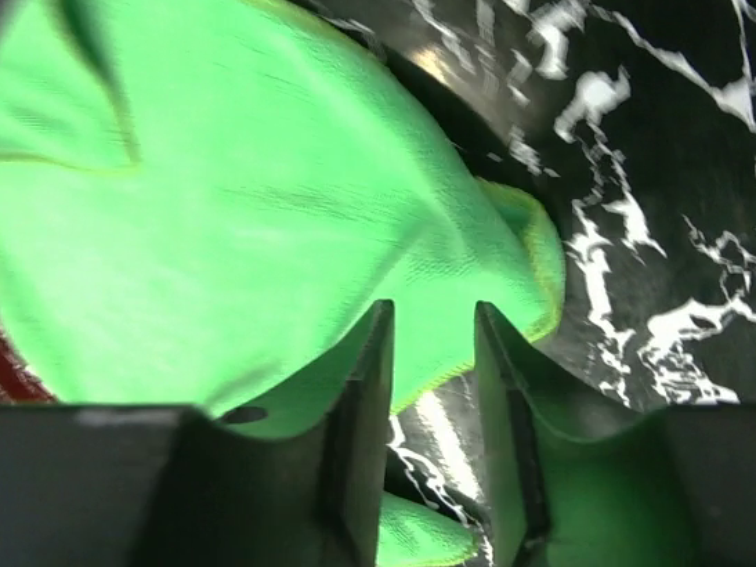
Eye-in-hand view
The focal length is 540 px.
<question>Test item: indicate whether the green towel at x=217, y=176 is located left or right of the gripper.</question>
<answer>left</answer>
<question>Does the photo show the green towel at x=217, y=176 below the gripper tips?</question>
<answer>no</answer>
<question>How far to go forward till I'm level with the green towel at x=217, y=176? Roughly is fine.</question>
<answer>approx. 7 cm</answer>
